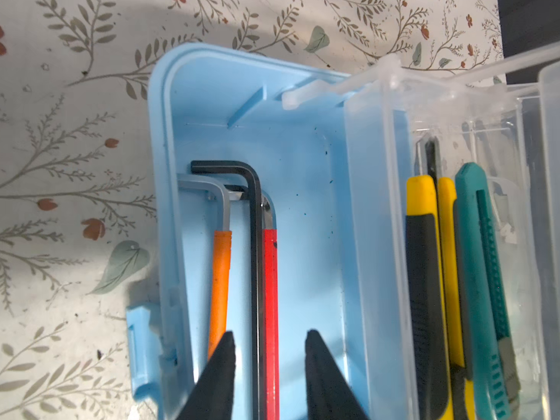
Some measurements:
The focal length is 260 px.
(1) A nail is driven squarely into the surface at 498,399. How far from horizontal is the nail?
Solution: About 83 degrees.
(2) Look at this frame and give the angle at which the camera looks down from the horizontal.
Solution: About 60 degrees.
